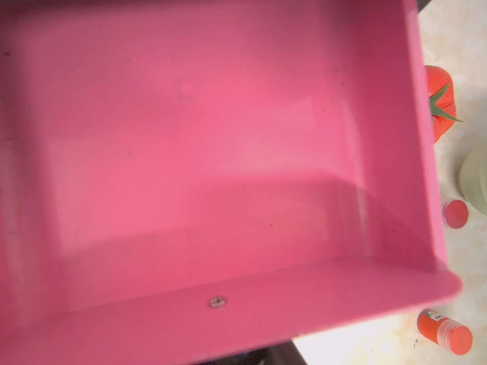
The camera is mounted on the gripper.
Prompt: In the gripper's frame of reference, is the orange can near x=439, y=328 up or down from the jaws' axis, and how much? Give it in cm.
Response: The gripper should go 14.8cm down.

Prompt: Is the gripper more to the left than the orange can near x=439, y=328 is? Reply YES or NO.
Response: YES

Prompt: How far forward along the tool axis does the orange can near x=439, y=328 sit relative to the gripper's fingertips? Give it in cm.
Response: The orange can near x=439, y=328: 7.8cm.

